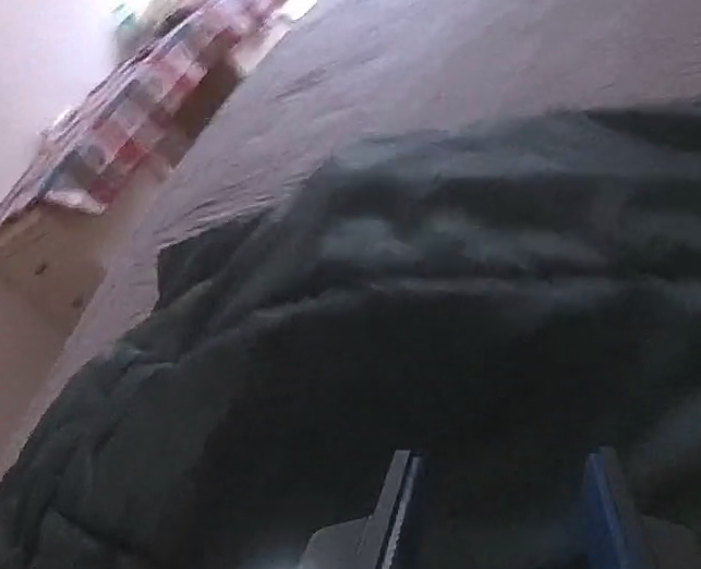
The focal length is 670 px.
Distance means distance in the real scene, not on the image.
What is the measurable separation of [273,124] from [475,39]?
258mm

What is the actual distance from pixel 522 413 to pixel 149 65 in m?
1.737

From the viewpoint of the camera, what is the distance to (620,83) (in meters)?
0.391

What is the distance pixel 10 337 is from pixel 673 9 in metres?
1.854

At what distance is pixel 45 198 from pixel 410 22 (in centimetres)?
108.4

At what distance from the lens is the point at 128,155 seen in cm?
161.3

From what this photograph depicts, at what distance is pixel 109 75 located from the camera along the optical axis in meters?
2.103

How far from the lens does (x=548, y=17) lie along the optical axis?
1.701 ft

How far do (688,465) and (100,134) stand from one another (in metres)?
1.620

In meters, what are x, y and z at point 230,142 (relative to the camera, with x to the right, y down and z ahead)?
(-0.146, -0.167, 0.786)

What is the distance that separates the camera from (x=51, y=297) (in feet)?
5.803

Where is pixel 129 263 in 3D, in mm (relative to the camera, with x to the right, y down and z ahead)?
(-249, -25, 728)

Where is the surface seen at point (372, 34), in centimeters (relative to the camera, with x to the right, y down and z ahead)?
(1.7, -29.5, 76.2)

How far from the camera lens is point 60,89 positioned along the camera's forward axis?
6.735 feet

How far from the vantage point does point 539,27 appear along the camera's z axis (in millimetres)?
517

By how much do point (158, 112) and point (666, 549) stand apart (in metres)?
1.790

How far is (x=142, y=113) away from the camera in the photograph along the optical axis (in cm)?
166.4

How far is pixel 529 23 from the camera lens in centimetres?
53.3
